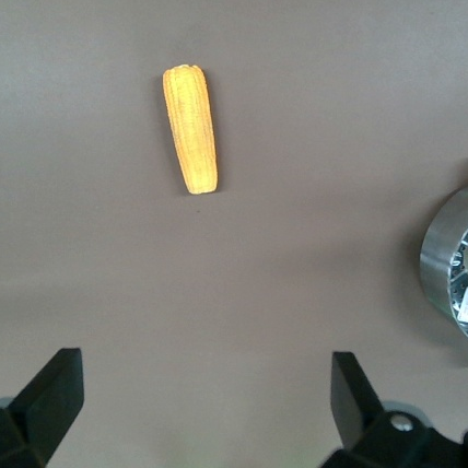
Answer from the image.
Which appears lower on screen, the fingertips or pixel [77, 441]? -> Pixel [77, 441].
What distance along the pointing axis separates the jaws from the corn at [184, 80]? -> 13.7 in.
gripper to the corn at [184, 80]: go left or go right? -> Left.
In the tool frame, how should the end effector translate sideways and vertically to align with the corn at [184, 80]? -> Left by 1.9 in, up by 6.6 in.
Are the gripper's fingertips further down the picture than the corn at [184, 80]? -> Yes.
